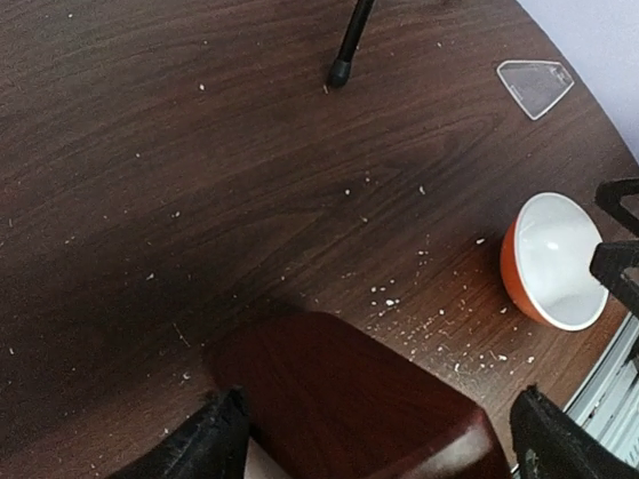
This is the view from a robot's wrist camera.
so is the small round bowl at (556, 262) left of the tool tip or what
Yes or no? no
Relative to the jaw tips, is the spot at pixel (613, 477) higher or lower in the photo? In the photo, the spot at pixel (613, 477) appears lower than the jaw tips.
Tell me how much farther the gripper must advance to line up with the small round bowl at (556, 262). It's 221 millimetres.
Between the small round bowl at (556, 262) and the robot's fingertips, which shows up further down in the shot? The robot's fingertips are further down in the shot.
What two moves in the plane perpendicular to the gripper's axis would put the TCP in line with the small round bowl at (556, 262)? It's 162 millimetres to the right and 90 millimetres down in the gripper's frame.
